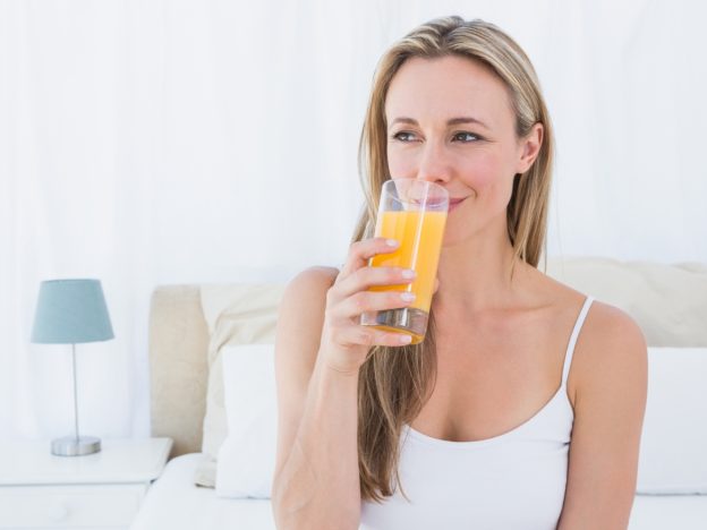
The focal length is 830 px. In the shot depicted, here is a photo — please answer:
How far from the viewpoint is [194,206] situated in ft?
9.54

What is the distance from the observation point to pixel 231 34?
2.88m

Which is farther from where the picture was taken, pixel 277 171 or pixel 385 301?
pixel 277 171

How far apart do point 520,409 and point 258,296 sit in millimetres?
1402

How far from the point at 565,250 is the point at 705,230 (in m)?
0.53

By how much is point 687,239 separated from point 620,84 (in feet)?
1.99

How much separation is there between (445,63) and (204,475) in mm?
1508

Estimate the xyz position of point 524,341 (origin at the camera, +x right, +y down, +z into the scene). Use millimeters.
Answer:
(324, 145, 1573)

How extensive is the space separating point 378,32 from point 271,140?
21.1 inches

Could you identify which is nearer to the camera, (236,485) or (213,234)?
(236,485)

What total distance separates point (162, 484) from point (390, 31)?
66.5 inches

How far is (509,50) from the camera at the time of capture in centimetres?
140

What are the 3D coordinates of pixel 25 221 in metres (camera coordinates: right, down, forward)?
(-1.13, -0.15, 2.85)

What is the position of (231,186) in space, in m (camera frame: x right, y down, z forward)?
(-0.43, -0.28, 2.90)

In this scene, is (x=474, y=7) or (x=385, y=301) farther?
(x=474, y=7)

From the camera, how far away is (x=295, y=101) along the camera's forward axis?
2.90 meters

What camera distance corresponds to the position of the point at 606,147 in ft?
9.64

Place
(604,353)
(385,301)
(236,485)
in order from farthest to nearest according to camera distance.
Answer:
(236,485), (604,353), (385,301)

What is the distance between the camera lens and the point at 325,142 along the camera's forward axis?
9.57 feet

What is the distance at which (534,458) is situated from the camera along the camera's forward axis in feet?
4.65

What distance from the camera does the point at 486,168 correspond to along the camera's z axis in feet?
4.36

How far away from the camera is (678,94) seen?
2.97m

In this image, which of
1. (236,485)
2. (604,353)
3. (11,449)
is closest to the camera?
(604,353)
